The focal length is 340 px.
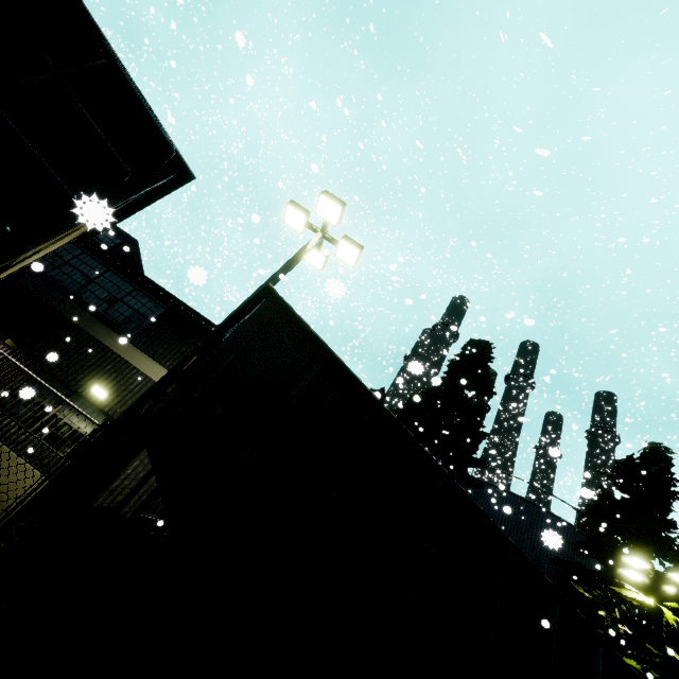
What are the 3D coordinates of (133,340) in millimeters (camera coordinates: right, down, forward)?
(-6847, 18, 11266)

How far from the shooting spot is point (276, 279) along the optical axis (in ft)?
27.0

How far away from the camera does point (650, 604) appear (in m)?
12.6

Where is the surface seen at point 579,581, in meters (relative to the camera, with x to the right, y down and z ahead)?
(9.88, 9.97, 13.96)

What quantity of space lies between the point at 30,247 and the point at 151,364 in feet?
33.8

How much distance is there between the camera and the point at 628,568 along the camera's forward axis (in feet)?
43.3

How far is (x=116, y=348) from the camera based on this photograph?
36.0 feet

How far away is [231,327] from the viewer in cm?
371

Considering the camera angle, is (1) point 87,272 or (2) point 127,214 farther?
(1) point 87,272

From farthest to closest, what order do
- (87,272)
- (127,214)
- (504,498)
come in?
(504,498)
(87,272)
(127,214)

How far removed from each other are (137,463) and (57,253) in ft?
27.6

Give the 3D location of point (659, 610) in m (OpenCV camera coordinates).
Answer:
(11.11, 9.42, 11.80)

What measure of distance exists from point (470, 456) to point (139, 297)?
18.0 m

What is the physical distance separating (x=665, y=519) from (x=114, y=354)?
880 inches

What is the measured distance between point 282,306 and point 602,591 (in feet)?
61.1

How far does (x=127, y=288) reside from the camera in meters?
12.3

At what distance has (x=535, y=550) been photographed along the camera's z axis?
18.9 meters

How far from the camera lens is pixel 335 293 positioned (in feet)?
8.14

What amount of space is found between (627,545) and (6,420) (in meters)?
23.9

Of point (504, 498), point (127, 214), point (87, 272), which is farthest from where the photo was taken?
point (504, 498)

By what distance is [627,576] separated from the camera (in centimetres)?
1383

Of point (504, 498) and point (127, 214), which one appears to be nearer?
point (127, 214)
